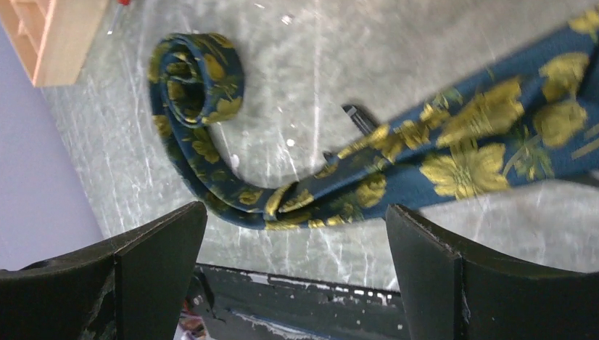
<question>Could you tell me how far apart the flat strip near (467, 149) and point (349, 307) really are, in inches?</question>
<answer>I get 7.3 in.</answer>
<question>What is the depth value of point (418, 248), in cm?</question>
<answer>Its depth is about 10.5 cm.</answer>
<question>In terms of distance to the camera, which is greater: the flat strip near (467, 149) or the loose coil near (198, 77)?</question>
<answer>The loose coil is the farther one.</answer>
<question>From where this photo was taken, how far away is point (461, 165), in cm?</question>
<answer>I'd say 16.5 cm.</answer>
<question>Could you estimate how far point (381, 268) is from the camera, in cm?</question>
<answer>I'd estimate 25.0 cm.</answer>
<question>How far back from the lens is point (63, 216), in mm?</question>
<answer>642 mm, roughly.</answer>
